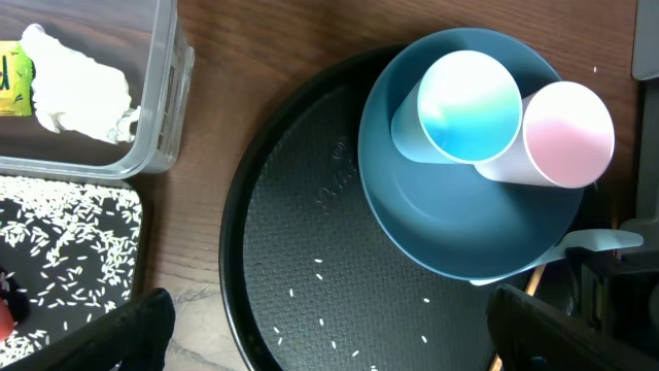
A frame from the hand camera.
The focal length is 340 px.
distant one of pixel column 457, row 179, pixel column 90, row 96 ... pixel column 457, row 179
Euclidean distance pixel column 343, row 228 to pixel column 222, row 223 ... 100 millimeters
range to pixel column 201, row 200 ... 273 millimeters
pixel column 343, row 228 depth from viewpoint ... 290 millimeters
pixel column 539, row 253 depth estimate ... 267 millimeters
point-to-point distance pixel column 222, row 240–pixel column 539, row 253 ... 251 millimeters
